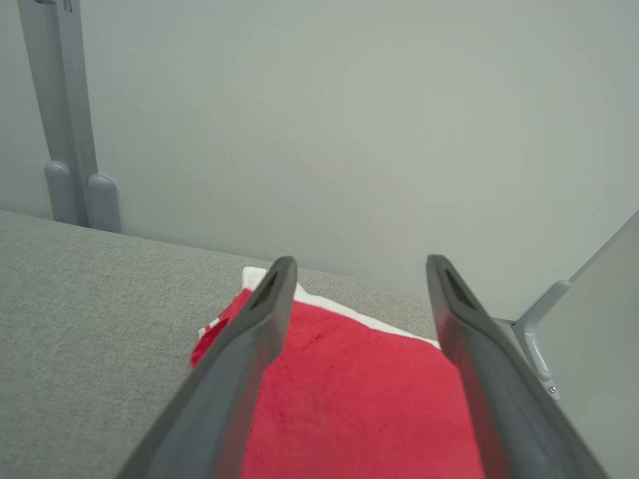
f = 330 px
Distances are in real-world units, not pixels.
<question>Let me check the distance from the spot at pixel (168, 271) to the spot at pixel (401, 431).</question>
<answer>21.8 cm.</answer>
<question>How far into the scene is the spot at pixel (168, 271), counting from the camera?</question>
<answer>28.6 cm.</answer>
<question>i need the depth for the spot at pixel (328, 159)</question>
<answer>53.1 cm.</answer>
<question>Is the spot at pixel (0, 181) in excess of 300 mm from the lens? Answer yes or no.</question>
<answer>Yes.</answer>
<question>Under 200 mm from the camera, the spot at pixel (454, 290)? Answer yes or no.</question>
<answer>Yes.</answer>
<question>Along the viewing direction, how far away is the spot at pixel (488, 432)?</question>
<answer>6.1 cm.</answer>
